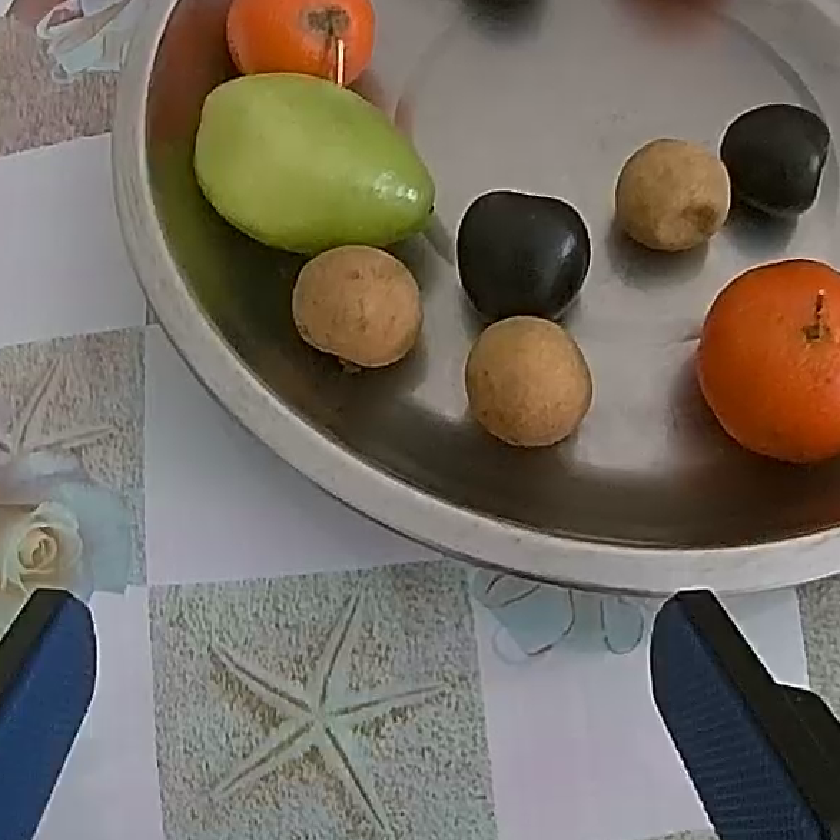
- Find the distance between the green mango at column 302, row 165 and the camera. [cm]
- Approx. 17.5 cm
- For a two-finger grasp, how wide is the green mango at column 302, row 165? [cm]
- Approx. 4.8 cm
